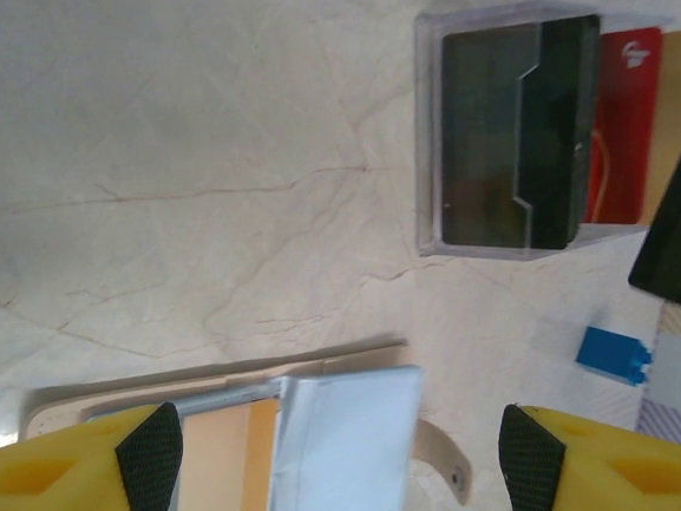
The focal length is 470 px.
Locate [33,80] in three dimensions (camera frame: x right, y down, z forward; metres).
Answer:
(-0.077, -0.044, 0.114)

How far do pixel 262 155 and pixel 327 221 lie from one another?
0.04 m

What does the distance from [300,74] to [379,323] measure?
0.11m

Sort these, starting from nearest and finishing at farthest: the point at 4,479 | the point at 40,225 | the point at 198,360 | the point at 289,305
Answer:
the point at 4,479
the point at 40,225
the point at 198,360
the point at 289,305

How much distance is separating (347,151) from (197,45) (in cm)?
6.8

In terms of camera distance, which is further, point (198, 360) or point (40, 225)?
point (198, 360)

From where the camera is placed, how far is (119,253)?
0.13 meters

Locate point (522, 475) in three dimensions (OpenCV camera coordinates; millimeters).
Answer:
(33, 40, 84)

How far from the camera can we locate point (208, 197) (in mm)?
149

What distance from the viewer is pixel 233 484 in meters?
0.17

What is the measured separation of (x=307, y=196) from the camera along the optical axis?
0.17 meters

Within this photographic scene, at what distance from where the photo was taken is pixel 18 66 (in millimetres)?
112

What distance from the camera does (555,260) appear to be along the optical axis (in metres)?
0.32

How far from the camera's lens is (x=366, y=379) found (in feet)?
0.65

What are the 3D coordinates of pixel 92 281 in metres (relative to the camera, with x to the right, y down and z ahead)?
(-0.070, 0.007, 0.130)

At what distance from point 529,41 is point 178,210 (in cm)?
14.8

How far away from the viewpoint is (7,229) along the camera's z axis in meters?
0.12

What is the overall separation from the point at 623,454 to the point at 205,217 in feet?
0.41

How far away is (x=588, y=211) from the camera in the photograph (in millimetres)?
225

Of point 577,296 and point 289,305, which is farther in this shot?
point 577,296

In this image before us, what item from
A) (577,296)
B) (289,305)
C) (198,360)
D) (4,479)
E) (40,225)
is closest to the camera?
(4,479)

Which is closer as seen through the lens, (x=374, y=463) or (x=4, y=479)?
(x=4, y=479)

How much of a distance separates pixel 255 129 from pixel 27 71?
0.07 metres
